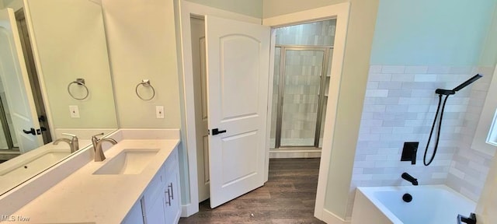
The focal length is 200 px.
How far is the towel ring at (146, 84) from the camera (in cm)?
174.2
